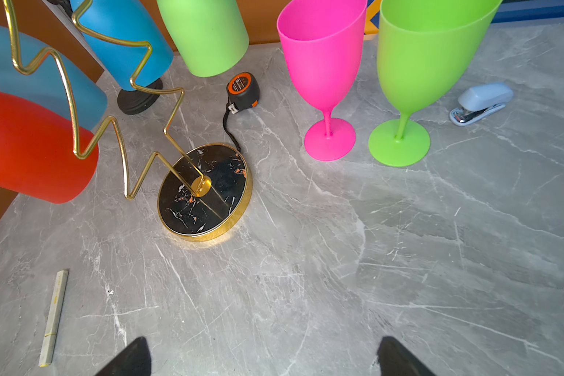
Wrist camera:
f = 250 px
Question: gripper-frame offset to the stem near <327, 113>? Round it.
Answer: Looks like 8 cm to the right, 5 cm up and 27 cm forward.

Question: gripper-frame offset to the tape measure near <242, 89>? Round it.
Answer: Looks like 4 cm to the left, 7 cm up and 40 cm forward.

